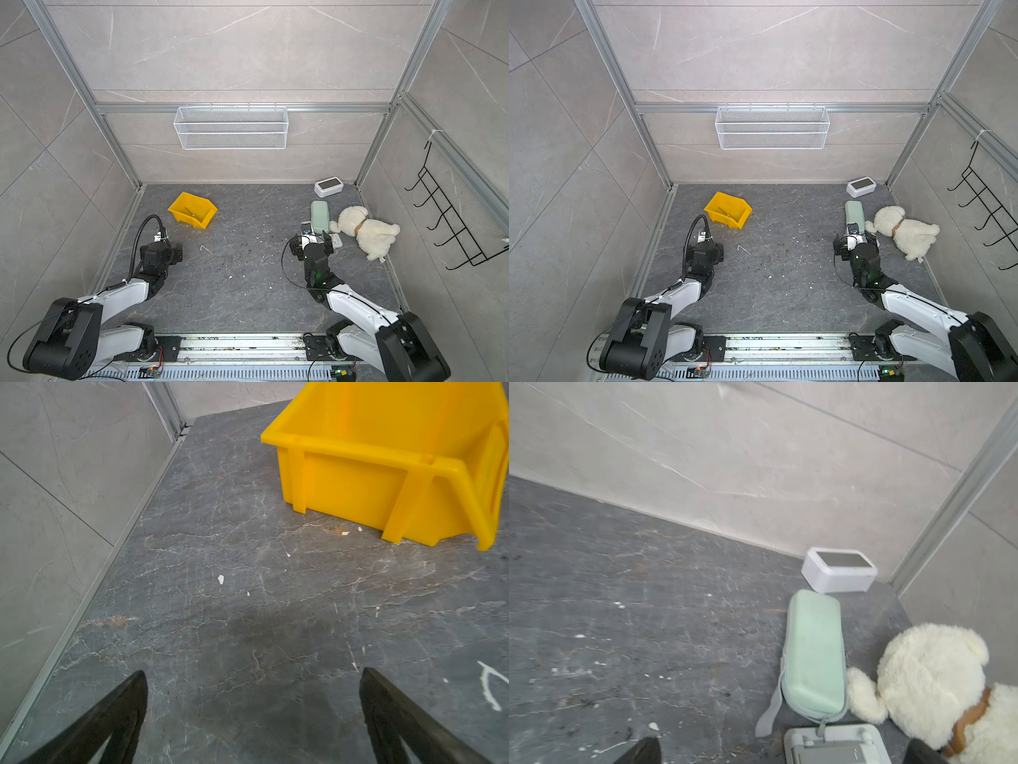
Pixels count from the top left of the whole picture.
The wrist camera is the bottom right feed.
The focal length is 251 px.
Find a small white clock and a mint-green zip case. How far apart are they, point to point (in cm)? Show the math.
Small white clock: at (840, 569), depth ≈ 42.8 cm
Mint-green zip case: at (815, 656), depth ≈ 28.9 cm
Gap across the image ≈ 12.5 cm
Depth gap = 42.8 − 28.9 = 13.9 cm
Straight-line distance = √(gap across the image² + depth gap²) = √(12.5² + 13.9²) = 18.7 cm
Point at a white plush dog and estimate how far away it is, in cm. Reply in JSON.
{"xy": [956, 691], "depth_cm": 25.0}
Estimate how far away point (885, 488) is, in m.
0.498
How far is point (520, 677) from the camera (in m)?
0.217
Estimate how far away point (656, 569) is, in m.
0.355
